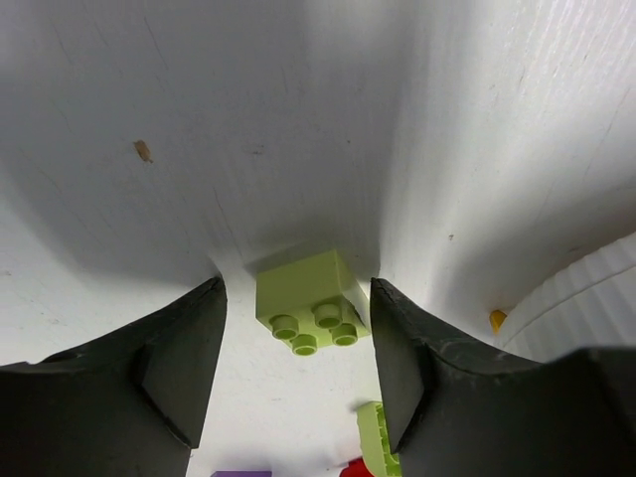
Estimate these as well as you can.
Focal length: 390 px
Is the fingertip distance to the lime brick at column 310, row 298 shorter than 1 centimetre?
no

